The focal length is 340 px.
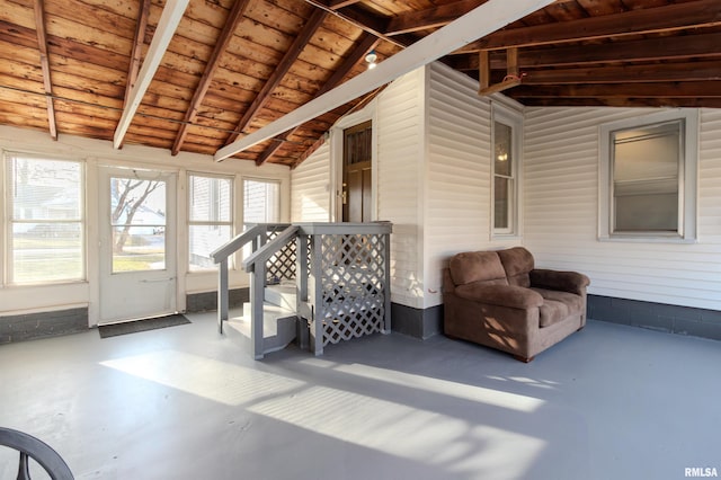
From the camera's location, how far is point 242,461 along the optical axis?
2.04 metres

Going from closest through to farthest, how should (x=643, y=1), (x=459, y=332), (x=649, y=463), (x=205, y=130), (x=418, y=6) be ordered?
(x=649, y=463) < (x=643, y=1) < (x=418, y=6) < (x=459, y=332) < (x=205, y=130)

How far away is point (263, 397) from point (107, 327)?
136 inches

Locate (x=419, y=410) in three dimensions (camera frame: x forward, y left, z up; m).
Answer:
(2.57, -0.45, -1.31)

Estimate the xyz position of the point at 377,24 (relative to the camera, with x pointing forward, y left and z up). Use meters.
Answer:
(3.61, -0.19, 2.32)

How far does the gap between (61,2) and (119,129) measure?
1.62 metres

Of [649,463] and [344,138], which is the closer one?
[649,463]

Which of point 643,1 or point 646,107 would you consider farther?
point 646,107

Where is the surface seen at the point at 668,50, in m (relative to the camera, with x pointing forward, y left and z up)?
(2.92, -2.68, 1.65)

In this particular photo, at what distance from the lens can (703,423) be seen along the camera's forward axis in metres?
2.39

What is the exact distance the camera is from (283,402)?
2709 millimetres

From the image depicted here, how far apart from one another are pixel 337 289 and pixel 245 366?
1.32 m

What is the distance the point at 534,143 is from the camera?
5.48 m

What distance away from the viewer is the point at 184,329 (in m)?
4.73

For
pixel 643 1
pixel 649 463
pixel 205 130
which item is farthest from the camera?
pixel 205 130

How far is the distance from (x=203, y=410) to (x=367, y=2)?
3.97m

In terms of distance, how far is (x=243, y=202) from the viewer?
636 cm

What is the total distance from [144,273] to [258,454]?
4.32 m

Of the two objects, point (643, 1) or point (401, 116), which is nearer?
point (643, 1)

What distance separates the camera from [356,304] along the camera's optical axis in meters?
4.18

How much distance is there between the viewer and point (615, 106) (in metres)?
4.67

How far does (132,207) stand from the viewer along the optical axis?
5.21m

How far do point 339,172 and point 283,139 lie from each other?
1.14 m
